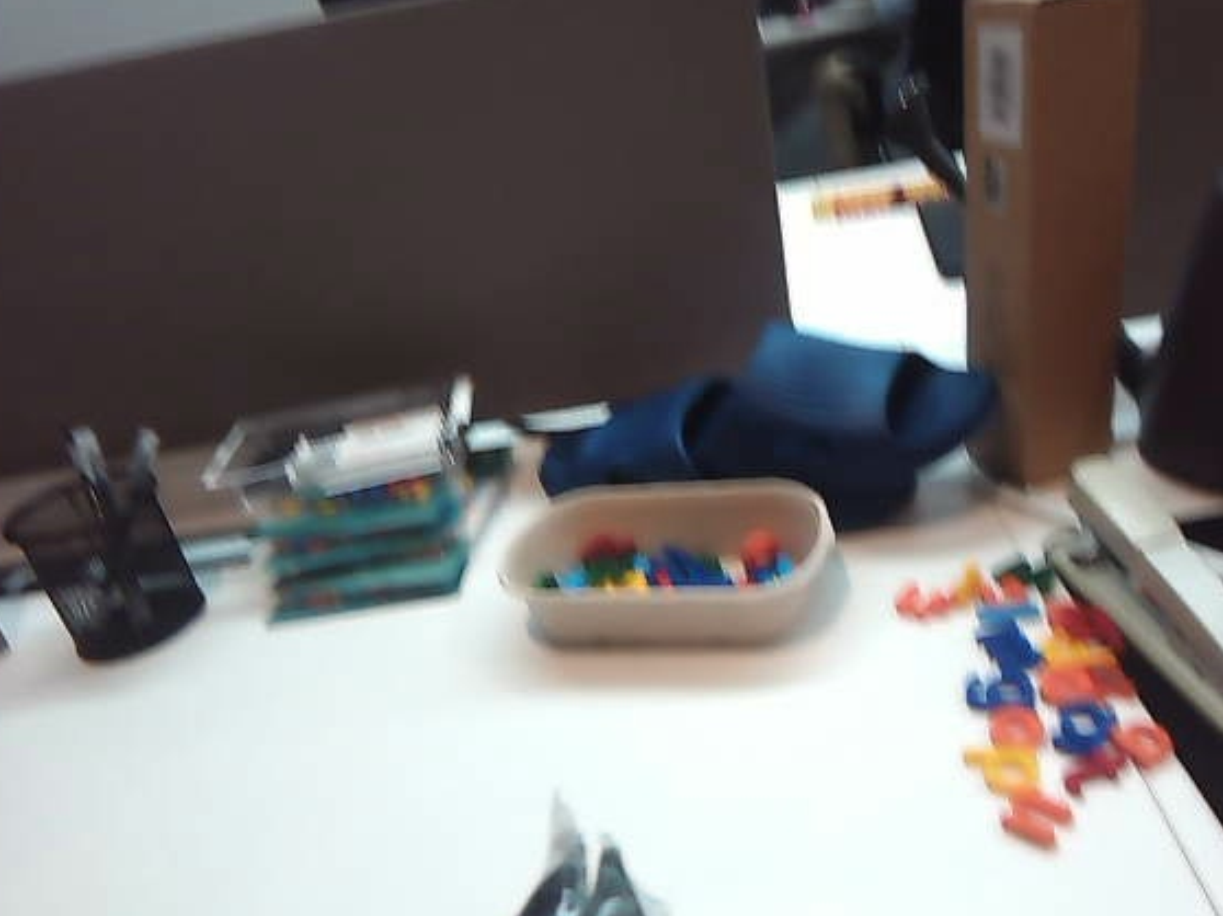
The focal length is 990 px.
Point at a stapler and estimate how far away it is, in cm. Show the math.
Location: (1129, 559)
Edges: (1133, 644), (1210, 569)
Span in the image = √((1210 − 1133)² + (644 − 569)²) = 107 px
Real span ≈ 5.2 cm
Depth = focal length × real span / span in the image = 990 × 5.2 / 107 = 48.1 cm
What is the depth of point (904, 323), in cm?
91.8
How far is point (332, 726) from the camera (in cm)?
55.1
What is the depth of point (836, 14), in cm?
385.3
